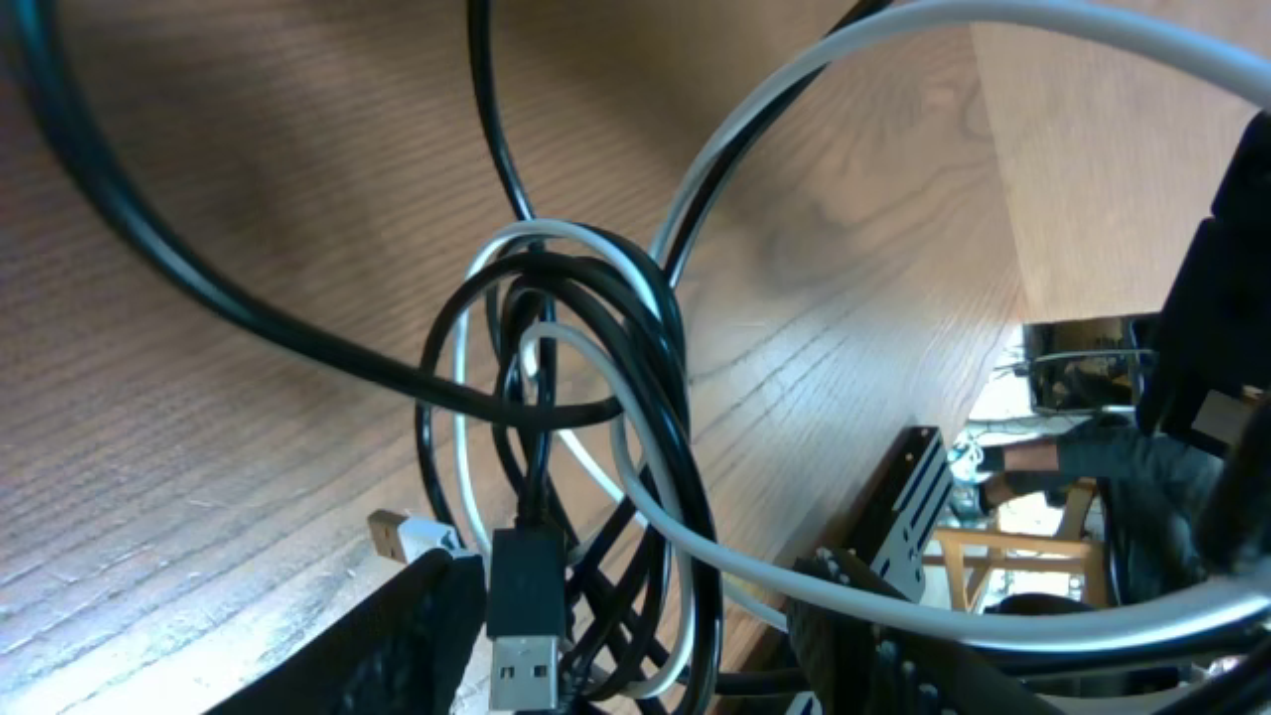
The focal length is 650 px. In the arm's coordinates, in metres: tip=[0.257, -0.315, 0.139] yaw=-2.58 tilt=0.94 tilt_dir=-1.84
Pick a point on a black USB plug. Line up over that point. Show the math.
Black USB plug: pixel (527, 559)
Going straight down, the gripper lands at: (539, 564)
Gap right in the picture ≈ -0.002 m
Gap up in the picture ≈ 0.001 m
Picture right, in the arm's axes = (cos(yaw), sin(yaw)) = (cos(-2.58), sin(-2.58)) = (-0.846, -0.533)
Picture up, in the arm's axes = (-sin(yaw), cos(yaw)) = (0.533, -0.846)
Move = gap right · picture right + gap up · picture up = -0.002 · (-0.846, -0.533) + 0.001 · (0.533, -0.846) = (0.002, 0.000) m
Target = tip + move = (0.257, -0.315) + (0.002, 0.000) = (0.259, -0.315) m
Length of the move = √(0.002² + 0.000²) = 0.002 m
Lined up already (within 0.02 m)? 0.002 < 0.02, so yes
